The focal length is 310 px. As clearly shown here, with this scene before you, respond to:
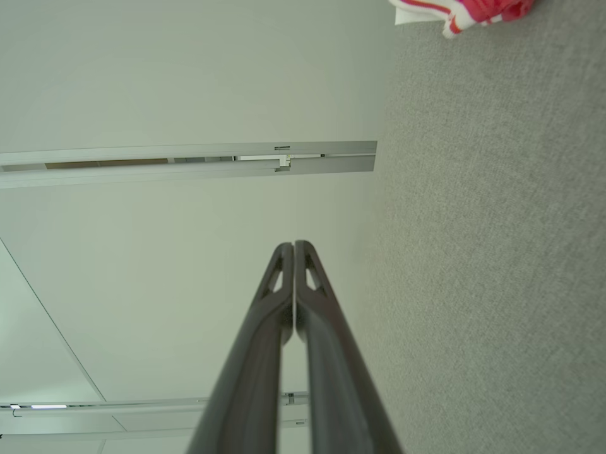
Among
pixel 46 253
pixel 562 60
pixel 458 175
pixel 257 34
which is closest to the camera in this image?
pixel 562 60

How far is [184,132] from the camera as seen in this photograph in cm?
68.3

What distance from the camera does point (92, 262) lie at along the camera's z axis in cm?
86.7

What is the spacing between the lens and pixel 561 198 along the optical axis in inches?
5.90

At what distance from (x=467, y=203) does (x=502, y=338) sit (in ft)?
0.283

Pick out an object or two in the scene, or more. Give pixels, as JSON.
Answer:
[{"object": "garment", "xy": [460, 12]}]

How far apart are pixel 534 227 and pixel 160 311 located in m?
1.046

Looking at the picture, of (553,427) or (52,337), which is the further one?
(52,337)

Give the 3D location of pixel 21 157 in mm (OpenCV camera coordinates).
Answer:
(-661, -162, 675)

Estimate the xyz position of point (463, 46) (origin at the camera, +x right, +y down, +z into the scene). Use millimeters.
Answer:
(109, -123, 215)

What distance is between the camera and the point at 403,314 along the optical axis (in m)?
0.321

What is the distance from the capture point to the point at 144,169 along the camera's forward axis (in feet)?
2.358

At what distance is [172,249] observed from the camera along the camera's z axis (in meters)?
0.858

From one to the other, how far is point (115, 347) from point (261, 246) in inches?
27.56

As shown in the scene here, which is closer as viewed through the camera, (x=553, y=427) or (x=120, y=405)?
(x=553, y=427)

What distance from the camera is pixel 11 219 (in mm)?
773

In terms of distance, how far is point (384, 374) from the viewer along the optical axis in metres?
0.384

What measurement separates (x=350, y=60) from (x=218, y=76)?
10.58 inches
